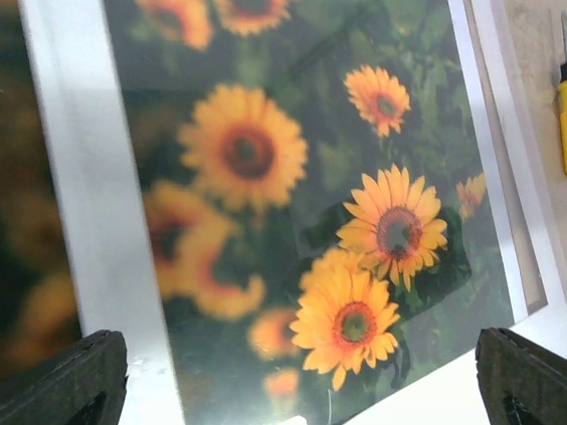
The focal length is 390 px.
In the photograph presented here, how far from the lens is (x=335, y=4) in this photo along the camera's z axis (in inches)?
8.13

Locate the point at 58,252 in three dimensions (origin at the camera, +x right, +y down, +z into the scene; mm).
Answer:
(-74, 13, 130)

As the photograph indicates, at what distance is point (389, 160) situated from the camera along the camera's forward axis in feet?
0.689

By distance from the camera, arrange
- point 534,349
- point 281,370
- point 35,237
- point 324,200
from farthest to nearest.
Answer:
1. point 324,200
2. point 281,370
3. point 35,237
4. point 534,349

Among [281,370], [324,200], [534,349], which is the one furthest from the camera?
[324,200]

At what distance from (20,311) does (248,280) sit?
78mm

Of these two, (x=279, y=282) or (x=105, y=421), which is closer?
(x=105, y=421)

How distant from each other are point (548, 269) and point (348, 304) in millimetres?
184

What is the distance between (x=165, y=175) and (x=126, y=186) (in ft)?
0.049

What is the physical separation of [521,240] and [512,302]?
4.5 cm

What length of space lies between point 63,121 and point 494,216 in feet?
0.792

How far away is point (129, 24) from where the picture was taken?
15.2cm

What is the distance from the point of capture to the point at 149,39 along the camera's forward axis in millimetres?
155

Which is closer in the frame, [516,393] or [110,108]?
[516,393]

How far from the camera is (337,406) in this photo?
173mm

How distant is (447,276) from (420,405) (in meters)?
0.070

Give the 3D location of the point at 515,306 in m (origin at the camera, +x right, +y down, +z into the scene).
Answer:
(0.149, 0.061, 0.246)

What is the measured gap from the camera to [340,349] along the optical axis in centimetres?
17.8

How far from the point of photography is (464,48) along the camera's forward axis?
25.9 centimetres

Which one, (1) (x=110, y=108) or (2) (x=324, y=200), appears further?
(2) (x=324, y=200)

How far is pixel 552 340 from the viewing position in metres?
0.264

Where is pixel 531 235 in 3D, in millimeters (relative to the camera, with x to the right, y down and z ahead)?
(174, 16, 268)

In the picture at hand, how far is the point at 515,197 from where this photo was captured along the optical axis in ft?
0.868
